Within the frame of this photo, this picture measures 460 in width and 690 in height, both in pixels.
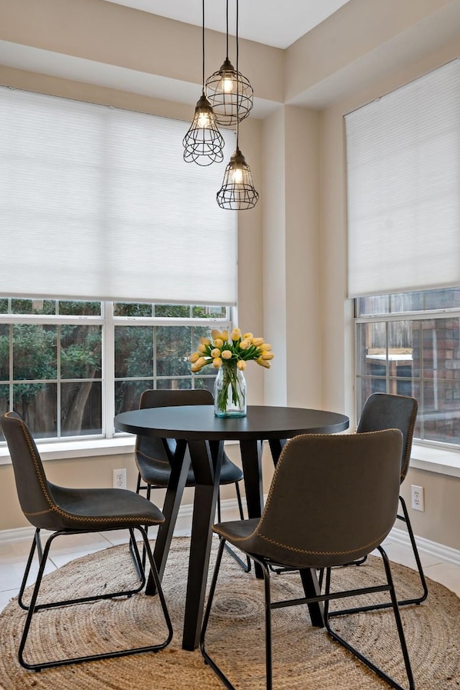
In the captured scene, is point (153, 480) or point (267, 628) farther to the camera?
point (153, 480)

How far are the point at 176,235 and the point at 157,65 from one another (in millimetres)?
1060

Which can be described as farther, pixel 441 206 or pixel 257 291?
pixel 257 291

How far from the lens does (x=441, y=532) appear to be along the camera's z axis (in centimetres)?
319

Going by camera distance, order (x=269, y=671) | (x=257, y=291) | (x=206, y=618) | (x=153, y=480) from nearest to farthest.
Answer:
(x=269, y=671)
(x=206, y=618)
(x=153, y=480)
(x=257, y=291)

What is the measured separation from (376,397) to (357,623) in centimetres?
105

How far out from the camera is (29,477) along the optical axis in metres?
2.09

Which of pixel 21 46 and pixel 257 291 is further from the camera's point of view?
pixel 257 291

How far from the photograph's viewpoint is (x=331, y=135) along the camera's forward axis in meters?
4.07

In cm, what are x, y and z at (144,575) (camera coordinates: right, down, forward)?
(-40, 107, 275)

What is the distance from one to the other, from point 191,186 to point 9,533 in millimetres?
2503

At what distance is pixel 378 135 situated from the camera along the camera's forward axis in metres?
3.67

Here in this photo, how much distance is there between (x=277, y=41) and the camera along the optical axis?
388 cm

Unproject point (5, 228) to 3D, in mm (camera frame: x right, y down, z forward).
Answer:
(-1333, -691, 3476)

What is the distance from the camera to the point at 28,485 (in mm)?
2123

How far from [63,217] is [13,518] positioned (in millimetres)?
1840

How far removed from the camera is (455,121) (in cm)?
316

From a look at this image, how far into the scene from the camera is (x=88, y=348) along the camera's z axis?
3.83m

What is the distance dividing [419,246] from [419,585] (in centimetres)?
181

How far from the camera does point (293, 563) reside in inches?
71.4

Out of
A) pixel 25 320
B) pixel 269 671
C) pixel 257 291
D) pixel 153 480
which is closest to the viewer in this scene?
pixel 269 671

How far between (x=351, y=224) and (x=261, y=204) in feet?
2.39

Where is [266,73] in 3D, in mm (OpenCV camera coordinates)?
(246, -1831, 3940)
